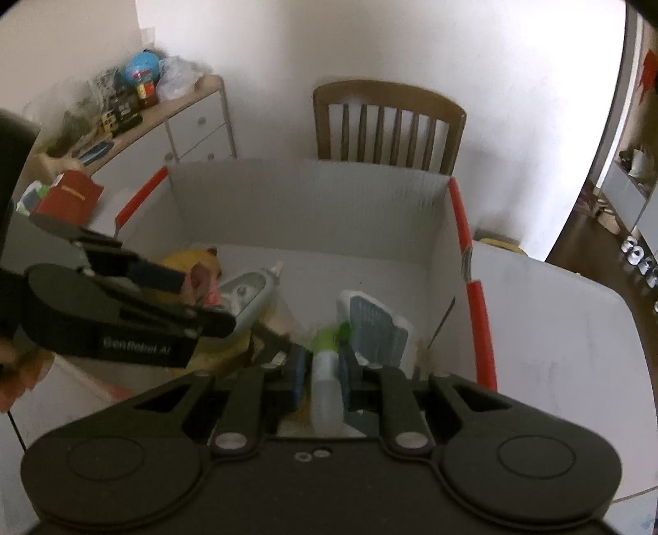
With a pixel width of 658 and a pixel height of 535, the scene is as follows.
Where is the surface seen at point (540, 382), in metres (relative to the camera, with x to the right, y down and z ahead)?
(0.196, 0.092, 0.214)

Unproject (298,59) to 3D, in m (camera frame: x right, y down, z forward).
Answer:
(-0.073, -0.673, 0.751)

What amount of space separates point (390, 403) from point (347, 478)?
0.030 m

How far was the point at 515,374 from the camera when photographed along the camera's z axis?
0.223 m

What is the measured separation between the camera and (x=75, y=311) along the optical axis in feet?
0.285

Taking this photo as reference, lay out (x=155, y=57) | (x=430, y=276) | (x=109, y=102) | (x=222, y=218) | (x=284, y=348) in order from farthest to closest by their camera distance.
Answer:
(x=155, y=57), (x=109, y=102), (x=222, y=218), (x=430, y=276), (x=284, y=348)

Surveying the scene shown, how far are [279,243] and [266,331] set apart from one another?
129 mm

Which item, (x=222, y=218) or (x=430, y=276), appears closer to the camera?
(x=430, y=276)

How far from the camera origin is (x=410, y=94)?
72.4cm

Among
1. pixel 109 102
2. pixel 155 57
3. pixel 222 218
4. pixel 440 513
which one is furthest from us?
pixel 155 57

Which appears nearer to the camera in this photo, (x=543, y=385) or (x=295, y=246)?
(x=543, y=385)

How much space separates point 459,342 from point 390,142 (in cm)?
86.3

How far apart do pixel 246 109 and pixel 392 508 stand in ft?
3.680

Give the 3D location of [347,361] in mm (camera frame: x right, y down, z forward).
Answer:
(9, 30, 111)

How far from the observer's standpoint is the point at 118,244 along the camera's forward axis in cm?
18.7

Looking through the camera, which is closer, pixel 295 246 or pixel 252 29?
pixel 295 246

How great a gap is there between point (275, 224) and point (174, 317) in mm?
180

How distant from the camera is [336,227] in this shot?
29.1 cm

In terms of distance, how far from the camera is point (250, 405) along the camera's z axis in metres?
0.071

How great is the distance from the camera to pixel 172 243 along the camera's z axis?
0.301 metres

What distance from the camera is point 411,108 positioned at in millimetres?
748

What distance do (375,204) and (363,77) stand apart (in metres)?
0.729

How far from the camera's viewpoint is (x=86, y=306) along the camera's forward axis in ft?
0.314
